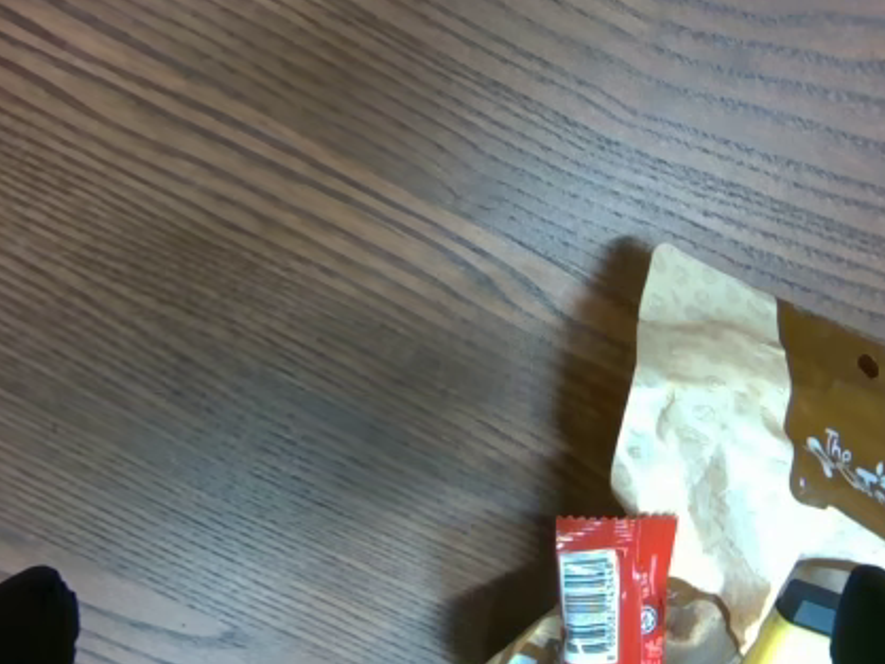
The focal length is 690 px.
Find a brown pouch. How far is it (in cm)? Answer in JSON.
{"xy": [811, 450], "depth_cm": 18.5}
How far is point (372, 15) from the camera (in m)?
0.198
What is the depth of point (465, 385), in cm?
22.3
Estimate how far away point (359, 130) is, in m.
0.205
